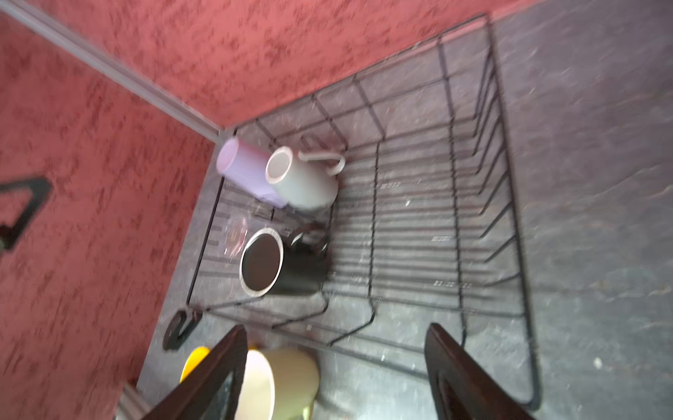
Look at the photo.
With the dish rack located at (421, 219) as the goal, is the required motion of the lilac tumbler to the left or to the right in the image? right
Quick check: is the gripper on the right side of the mug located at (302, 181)? Yes or no? yes
